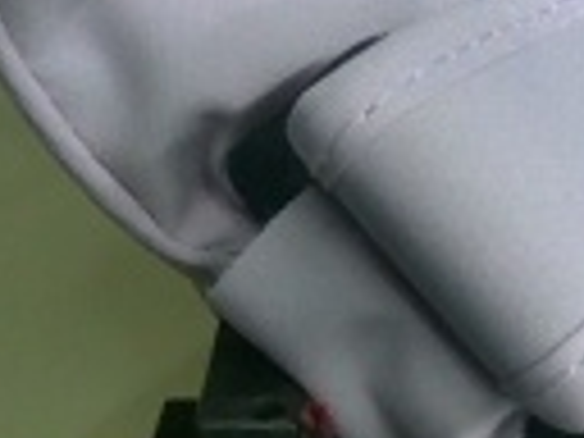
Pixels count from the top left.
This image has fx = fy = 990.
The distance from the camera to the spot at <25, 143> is 26.3 centimetres.
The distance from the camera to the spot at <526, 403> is 7.6 centimetres.
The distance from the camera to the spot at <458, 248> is 7.7 centimetres.
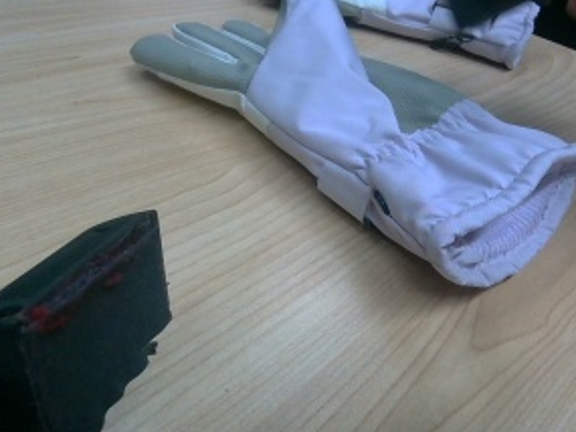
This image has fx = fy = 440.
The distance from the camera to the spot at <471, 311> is 15.5 centimetres.
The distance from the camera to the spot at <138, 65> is 29.0 centimetres.
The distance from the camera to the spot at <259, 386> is 13.0 centimetres.
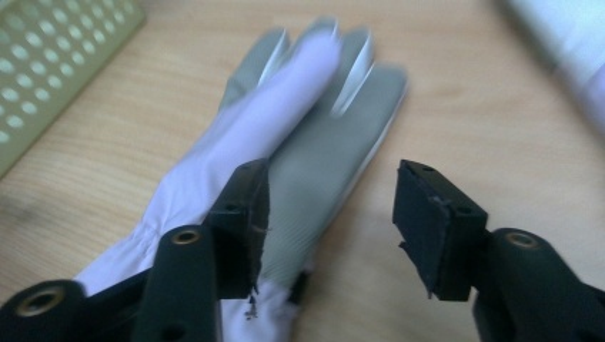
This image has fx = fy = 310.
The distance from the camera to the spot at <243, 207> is 7.0 centimetres.
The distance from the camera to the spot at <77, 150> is 24.6 centimetres.
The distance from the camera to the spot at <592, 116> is 16.7 centimetres.
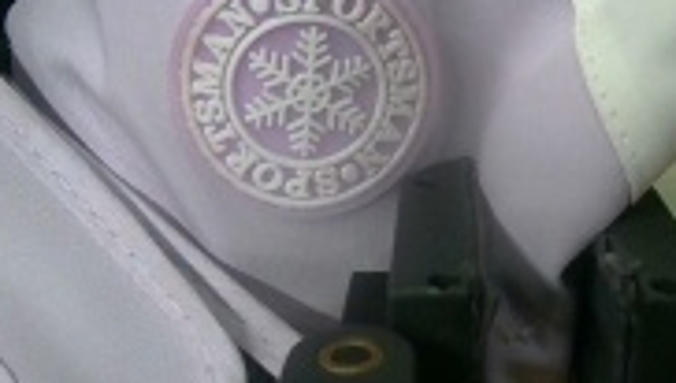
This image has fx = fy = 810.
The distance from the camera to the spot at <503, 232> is 8.8 centimetres.
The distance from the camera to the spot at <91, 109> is 9.3 centimetres.
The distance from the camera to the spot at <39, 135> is 9.1 centimetres.
